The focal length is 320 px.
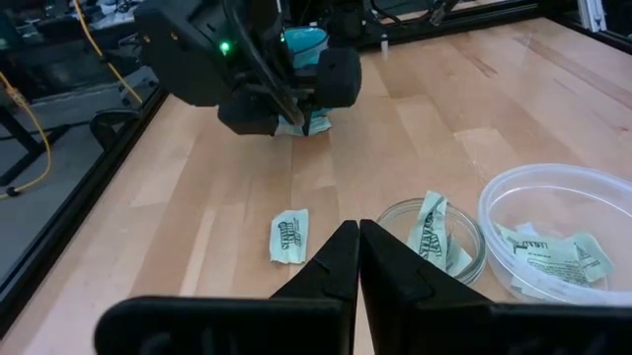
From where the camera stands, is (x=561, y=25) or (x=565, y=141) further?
(x=561, y=25)

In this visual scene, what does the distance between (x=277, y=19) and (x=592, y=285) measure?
11.71 inches

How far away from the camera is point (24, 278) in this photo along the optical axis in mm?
285

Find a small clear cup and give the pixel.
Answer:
(477, 266)

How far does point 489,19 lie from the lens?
1.903 feet

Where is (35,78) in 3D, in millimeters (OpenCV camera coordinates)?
(-2320, -838, 2587)

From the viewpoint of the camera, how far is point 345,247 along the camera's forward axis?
8.3cm

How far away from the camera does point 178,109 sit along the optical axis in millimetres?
537

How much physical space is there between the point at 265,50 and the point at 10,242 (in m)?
2.048

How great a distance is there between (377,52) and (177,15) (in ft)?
1.465

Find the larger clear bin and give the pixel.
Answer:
(563, 248)

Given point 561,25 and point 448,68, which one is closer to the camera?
point 448,68

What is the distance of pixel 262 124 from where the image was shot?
29.4cm

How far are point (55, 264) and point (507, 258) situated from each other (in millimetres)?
391

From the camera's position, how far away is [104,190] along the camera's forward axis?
0.393m

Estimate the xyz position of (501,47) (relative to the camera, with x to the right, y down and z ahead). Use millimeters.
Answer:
(297, -217, 515)

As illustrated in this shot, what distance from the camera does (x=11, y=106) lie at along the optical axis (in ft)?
6.983

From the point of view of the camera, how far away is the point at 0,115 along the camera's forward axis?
2043mm

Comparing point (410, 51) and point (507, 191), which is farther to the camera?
point (410, 51)
